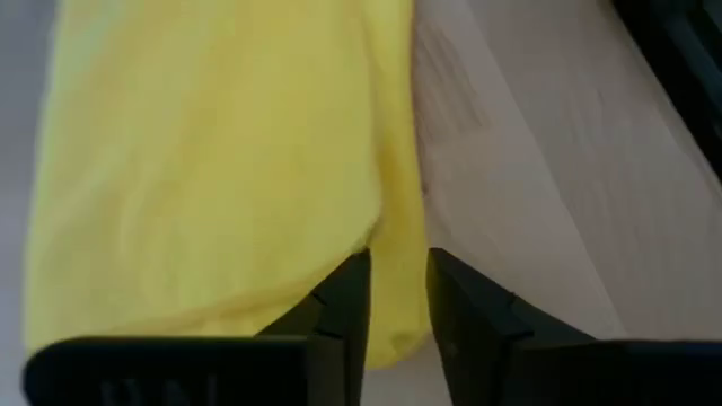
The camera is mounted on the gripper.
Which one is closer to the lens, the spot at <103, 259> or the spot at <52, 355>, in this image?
spot at <52, 355>
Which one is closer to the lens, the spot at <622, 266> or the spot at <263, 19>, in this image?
spot at <622, 266>
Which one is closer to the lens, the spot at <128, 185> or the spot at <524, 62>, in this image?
spot at <524, 62>
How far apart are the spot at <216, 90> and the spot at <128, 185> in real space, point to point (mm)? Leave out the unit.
63
